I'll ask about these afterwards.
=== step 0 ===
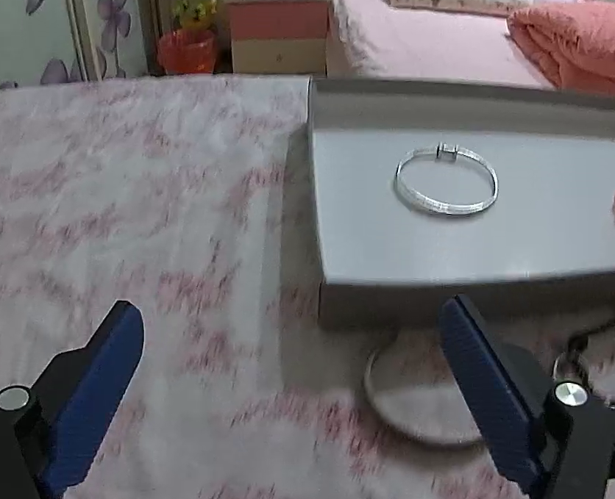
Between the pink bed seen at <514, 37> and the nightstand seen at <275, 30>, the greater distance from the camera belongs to the nightstand.
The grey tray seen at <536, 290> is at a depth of 19.4 centimeters.
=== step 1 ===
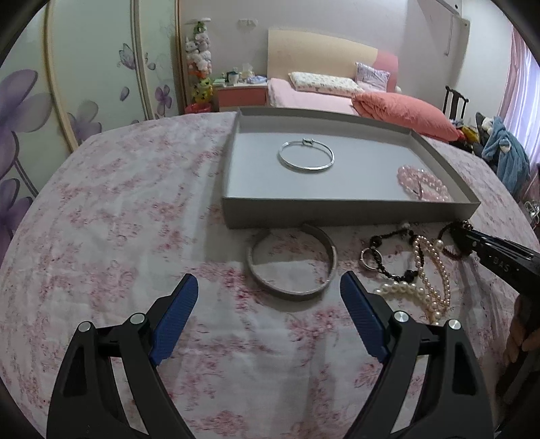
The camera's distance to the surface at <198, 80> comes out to 163.6 centimeters.
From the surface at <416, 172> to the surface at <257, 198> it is 23.9 centimeters.
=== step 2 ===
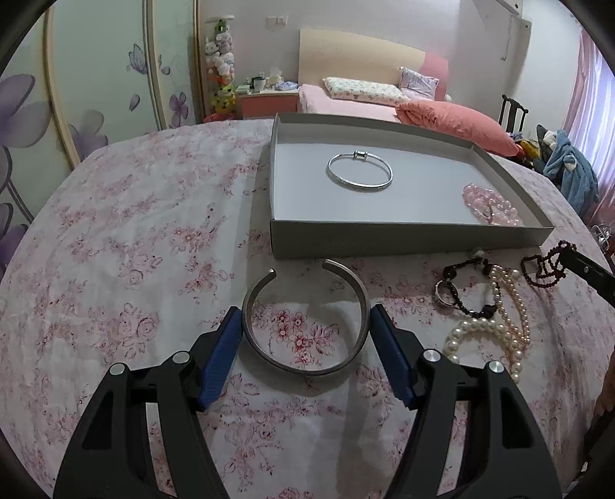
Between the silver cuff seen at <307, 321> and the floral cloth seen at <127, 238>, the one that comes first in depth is the silver cuff.
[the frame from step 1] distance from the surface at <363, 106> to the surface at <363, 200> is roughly 146.5 centimeters
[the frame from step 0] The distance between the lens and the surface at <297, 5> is 173.8 centimeters.
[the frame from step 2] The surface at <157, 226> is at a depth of 17.4 centimeters.
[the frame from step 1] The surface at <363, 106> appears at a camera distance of 122.7 centimeters.
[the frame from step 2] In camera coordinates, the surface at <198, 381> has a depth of 6.6 centimeters.
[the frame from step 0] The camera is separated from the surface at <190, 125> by 34.8 centimeters.
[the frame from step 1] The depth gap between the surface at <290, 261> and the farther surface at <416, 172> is 7.9 centimeters.
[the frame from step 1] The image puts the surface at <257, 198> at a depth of 15.0 centimeters.
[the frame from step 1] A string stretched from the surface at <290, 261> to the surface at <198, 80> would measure 215.9 centimeters.
